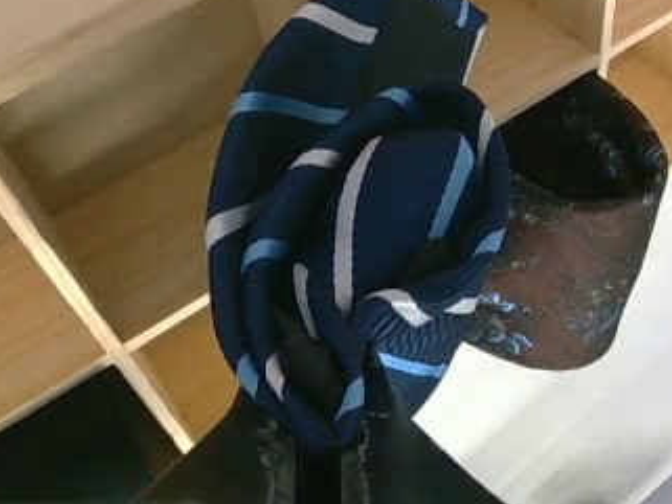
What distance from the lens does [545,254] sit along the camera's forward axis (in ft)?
0.670

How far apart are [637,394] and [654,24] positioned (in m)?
0.481

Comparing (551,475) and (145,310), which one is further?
(551,475)

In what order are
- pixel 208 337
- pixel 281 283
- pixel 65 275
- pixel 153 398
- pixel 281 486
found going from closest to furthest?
1. pixel 281 486
2. pixel 281 283
3. pixel 65 275
4. pixel 153 398
5. pixel 208 337

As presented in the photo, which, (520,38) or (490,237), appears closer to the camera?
(490,237)

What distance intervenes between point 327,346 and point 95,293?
90 mm

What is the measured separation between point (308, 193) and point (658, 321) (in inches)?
19.13

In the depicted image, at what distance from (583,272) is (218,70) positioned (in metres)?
0.107

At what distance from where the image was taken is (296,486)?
0.283 ft

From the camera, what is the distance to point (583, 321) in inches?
8.79

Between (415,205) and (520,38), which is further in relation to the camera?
(520,38)

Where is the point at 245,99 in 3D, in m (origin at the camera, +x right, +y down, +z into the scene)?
(-0.015, -0.025, 0.130)

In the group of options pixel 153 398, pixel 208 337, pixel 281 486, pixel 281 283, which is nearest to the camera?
pixel 281 486

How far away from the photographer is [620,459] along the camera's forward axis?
2.442ft

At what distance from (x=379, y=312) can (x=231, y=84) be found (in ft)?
0.369

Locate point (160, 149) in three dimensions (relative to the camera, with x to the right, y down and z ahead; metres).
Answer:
(-0.047, -0.027, 0.216)

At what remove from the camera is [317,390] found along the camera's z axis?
0.374 ft

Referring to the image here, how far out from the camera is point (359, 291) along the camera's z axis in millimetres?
126

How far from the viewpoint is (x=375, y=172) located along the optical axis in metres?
0.132

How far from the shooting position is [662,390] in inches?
26.50

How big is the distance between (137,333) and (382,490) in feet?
0.380

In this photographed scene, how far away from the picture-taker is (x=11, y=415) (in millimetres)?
177

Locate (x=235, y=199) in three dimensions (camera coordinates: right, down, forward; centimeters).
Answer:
(-1.6, -0.8, 12.7)
